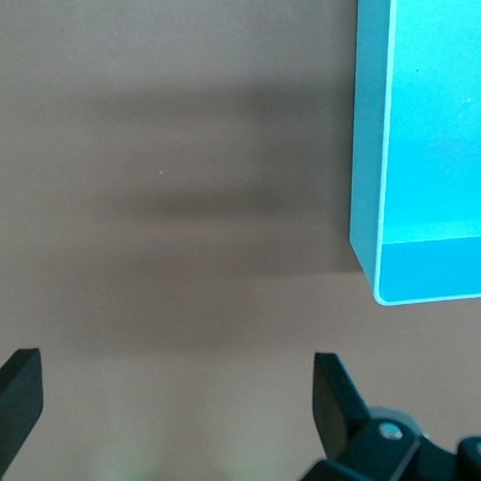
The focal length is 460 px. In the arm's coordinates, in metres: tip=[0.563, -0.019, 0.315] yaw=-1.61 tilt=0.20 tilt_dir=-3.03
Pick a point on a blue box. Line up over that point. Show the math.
Blue box: at (470, 206)
Spot straight below the gripper: (188, 157)
Gap right in the image ≈ 0.302 m
Gap up in the image ≈ -0.058 m
Image right, in the arm's axes = (cos(yaw), sin(yaw)) = (cos(-1.61), sin(-1.61)) = (-0.039, -0.999)
Image up, in the arm's axes = (-sin(yaw), cos(yaw)) = (0.999, -0.039)
Move = gap right · image right + gap up · image up = 0.302 · (-0.039, -0.999) + (-0.058) · (0.999, -0.039) = (-0.070, -0.299) m
Goal = tip + move = (0.563, -0.019) + (-0.070, -0.299) = (0.493, -0.318) m
Distance to move = √((-0.070)² + (-0.299)²) = 0.307 m
Lined up before the move (within 0.02 m)? 0.307 ≥ 0.02, so no
